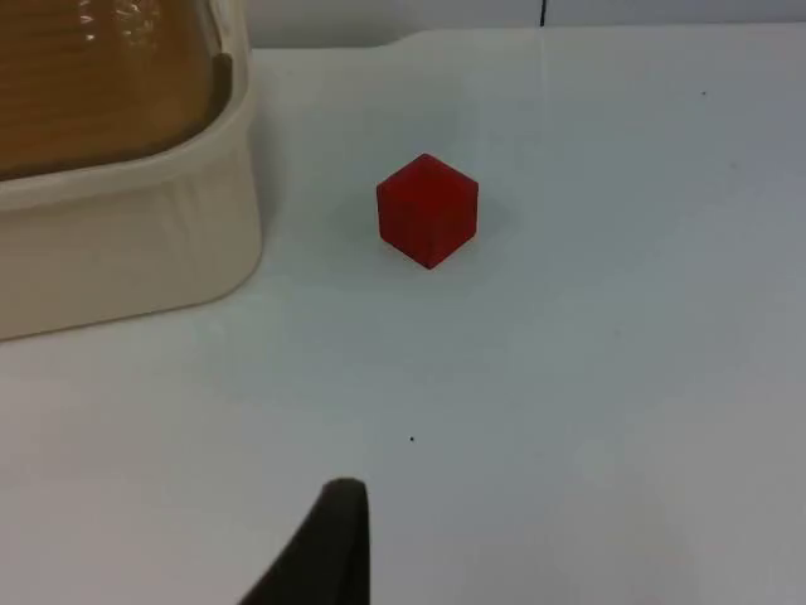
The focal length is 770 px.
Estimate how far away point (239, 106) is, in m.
0.434
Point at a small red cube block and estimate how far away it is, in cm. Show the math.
Pixel: (427, 209)
Edge pixels: (384, 181), (470, 238)
Apparent size = √((470 - 384)² + (238 - 181)²) = 103 px
Physical size ≈ 7.3 cm
Depth = focal length · physical size / apparent size = 770 · 7.3 / 103 = 54.6 cm
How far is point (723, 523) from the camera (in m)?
0.402
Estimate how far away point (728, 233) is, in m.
0.540
